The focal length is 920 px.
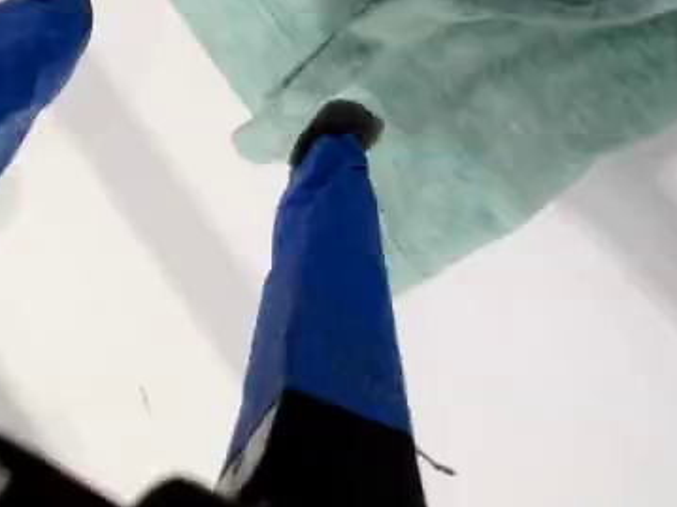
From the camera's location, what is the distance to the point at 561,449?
221 millimetres

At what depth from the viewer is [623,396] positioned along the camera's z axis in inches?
8.07

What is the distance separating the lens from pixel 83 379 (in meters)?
0.324

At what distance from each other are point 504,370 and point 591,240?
0.043 m

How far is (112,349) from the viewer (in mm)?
305

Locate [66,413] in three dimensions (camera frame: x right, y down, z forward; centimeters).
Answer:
(-10.0, 5.9, 34.1)

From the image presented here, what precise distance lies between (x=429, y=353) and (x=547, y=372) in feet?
0.097

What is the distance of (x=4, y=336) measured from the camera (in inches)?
13.30

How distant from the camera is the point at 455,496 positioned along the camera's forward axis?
0.248 m

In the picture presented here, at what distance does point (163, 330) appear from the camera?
285 mm

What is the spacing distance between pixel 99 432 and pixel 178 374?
63 mm

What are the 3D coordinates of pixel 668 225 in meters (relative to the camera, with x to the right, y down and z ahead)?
(0.063, -0.006, 0.180)

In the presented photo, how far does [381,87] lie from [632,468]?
0.331 ft

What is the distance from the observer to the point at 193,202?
0.249 meters

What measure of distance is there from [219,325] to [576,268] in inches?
4.45

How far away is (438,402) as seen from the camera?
234 mm

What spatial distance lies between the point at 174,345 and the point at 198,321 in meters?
0.018

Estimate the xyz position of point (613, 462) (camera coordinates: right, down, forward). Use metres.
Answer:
(0.061, 0.047, 0.215)
